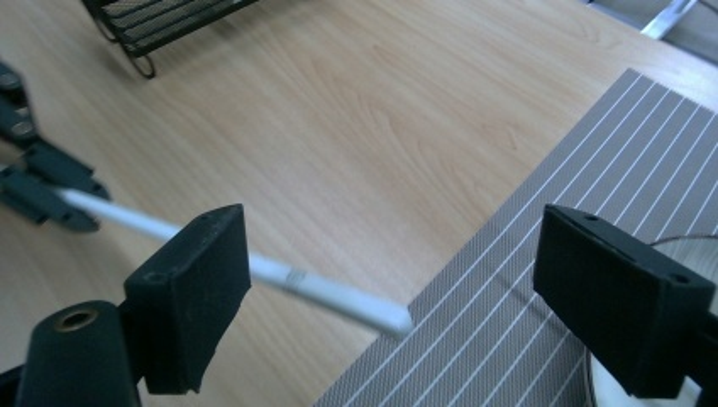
I need to know if the spot at x=522, y=128 is closer than 20 in to the camera. Write 1 for yes and 0 for no. Answer: 1
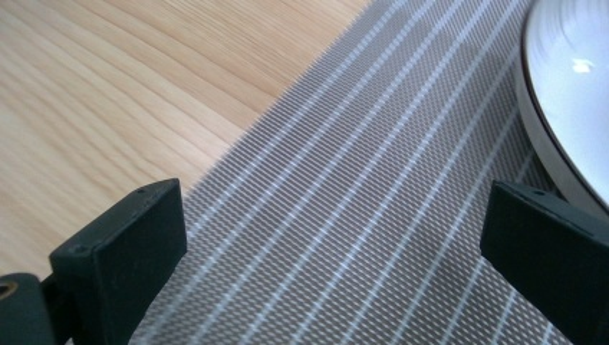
I need to know if the spot at x=352, y=246 is closer than 2 in to the camera. Write 1 for yes and 0 for no. Answer: 0
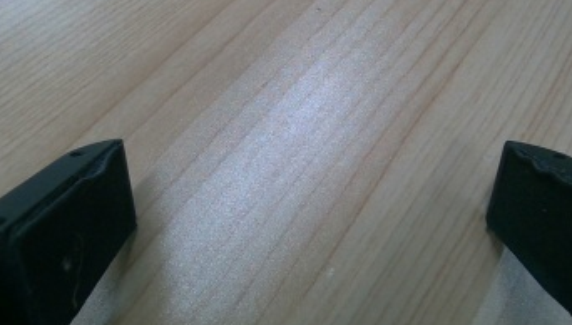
I need to know if the spot at x=243, y=226 is closer than 8 in to the camera. Write 1 for yes and 0 for no. Answer: 1
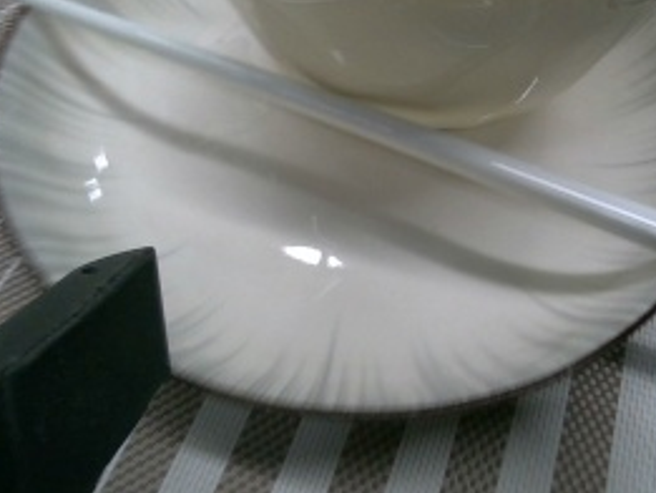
I need to know if the spot at x=476, y=222 is closer than 10 in to the camera. Write 1 for yes and 0 for no. Answer: 1
